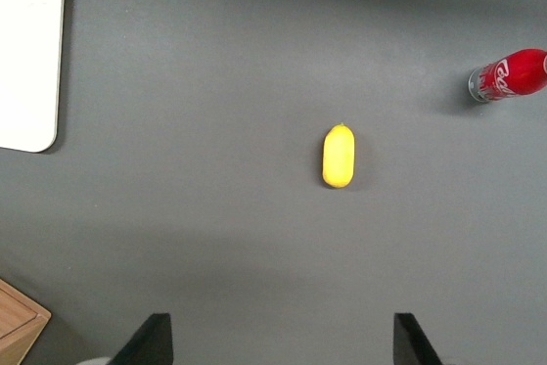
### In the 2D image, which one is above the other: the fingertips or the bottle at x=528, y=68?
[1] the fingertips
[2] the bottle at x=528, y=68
2

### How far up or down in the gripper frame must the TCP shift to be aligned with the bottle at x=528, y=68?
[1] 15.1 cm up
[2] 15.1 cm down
1

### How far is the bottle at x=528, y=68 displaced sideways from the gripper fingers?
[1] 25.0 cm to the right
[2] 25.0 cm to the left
1

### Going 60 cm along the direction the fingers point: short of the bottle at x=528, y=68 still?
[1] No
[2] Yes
1

